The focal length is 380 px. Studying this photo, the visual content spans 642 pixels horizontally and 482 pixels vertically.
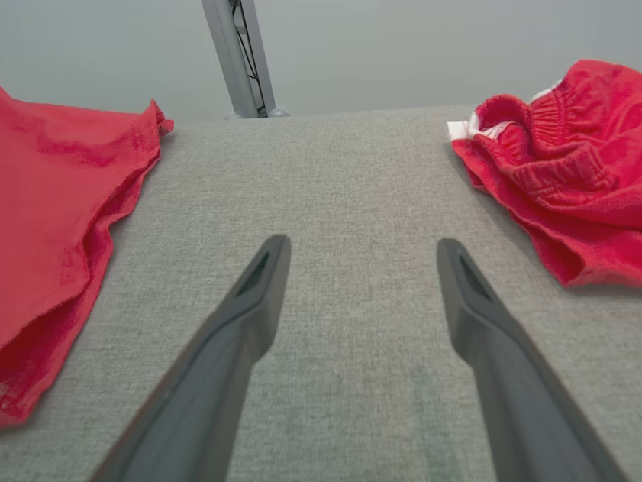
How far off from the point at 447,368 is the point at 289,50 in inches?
22.32

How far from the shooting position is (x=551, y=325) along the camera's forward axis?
5.51 inches

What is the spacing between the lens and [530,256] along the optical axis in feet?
0.55

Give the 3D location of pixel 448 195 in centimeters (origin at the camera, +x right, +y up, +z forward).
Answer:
(7.4, 2.7, 21.0)

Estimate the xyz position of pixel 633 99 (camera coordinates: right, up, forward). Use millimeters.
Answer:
(172, 78, 181)

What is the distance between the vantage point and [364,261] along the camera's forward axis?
0.585ft

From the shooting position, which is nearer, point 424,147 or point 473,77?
point 424,147

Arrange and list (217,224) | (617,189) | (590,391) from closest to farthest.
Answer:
(590,391) < (617,189) < (217,224)

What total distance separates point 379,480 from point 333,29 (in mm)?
585

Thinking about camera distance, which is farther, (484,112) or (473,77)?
(473,77)

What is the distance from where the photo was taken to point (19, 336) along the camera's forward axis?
0.543 ft

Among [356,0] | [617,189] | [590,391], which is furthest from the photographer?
[356,0]

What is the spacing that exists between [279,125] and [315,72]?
12.22 inches

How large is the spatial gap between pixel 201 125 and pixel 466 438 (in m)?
0.29

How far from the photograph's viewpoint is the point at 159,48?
580mm

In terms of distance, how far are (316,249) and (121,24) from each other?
1.869 feet

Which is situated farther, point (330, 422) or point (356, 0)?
point (356, 0)

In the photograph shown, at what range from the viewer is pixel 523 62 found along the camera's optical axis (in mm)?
549

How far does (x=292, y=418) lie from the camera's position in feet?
0.43

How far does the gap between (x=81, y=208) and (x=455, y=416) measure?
0.729ft

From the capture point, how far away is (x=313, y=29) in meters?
0.55

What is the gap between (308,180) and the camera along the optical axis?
24.0 centimetres

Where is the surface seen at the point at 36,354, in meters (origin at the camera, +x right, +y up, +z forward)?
(-0.112, -0.045, 0.160)
